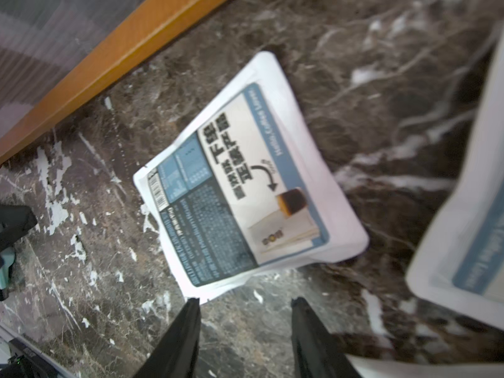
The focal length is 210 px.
The distance from the gripper fingertips to the grey-blue label seen at (484, 257) is what? -> About 0.091 metres.
